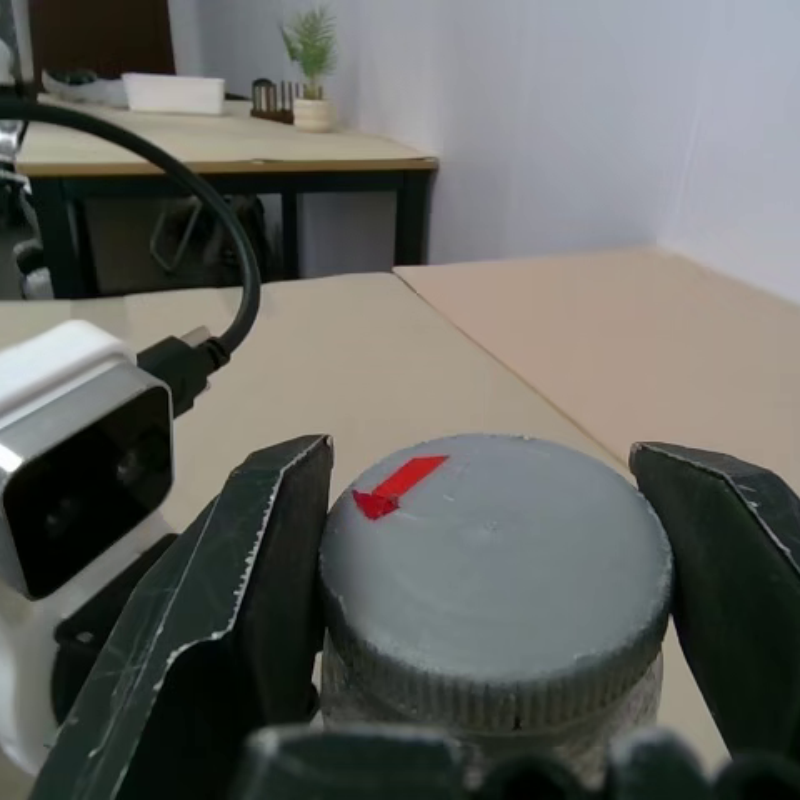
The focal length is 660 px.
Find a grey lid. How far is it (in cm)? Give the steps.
Position in the image: (500, 600)
Edge pixels: (324, 583), (670, 583)
Size in pixels = 670 - 324 = 346 px
Real size: about 4.2 cm
Distance from the camera = focal length * real size / size in pixels = 660 * 4.2 / 346 = 8.0 cm
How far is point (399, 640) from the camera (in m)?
0.07
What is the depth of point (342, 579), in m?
0.08
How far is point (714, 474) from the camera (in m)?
0.08
